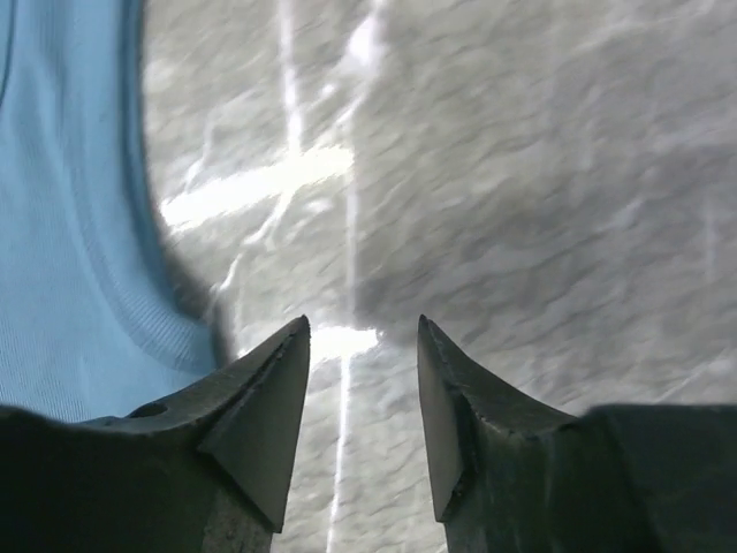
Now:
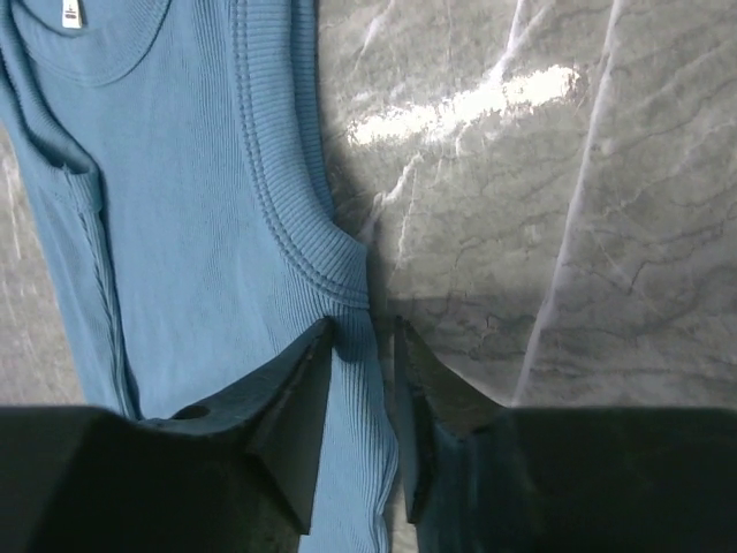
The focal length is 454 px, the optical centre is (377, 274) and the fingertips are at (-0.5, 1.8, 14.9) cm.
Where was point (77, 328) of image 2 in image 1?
out of view
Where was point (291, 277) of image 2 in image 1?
[147, 365]
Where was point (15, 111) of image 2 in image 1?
out of view
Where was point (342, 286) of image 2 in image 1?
[194, 362]
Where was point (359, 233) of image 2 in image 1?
[202, 317]
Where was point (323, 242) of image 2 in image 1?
[173, 330]
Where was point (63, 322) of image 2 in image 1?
out of view
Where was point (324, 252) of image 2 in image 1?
[175, 339]
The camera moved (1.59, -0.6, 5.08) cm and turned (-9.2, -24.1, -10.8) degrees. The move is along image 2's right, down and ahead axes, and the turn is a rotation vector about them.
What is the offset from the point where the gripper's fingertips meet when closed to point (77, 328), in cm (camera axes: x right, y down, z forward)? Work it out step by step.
Match in image 1: out of view, so can't triangulate
Estimated depth ≈ 28.3 cm
Right of the camera ≈ -19.0 cm
Down from the camera ≈ 3.4 cm
Offset = (right, down, depth) − fingertips = (-19.0, 3.4, 28.3) − (-0.5, 1.8, 14.9) = (-18.5, 1.6, 13.4) cm
Is that point where the fingertips would close? no
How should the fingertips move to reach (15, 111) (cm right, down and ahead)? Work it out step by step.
Match in image 1: out of view, so can't triangulate
Estimated depth ≈ 23.0 cm
Right of the camera ≈ -18.6 cm
Down from the camera ≈ -8.4 cm
Offset = (right, down, depth) − fingertips = (-18.6, -8.4, 23.0) − (-0.5, 1.8, 14.9) = (-18.1, -10.2, 8.1) cm
Is that point where the fingertips would close? no
